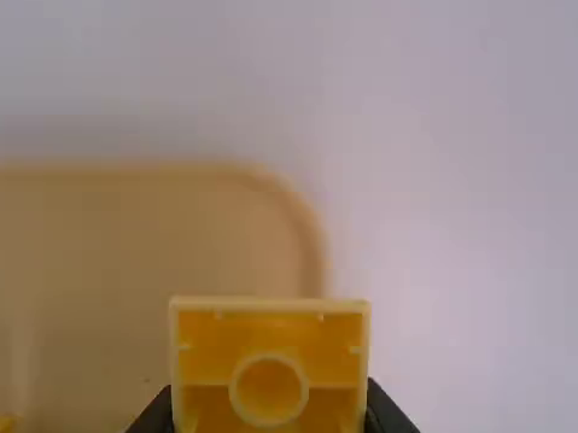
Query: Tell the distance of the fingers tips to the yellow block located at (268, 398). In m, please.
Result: 0.015 meters
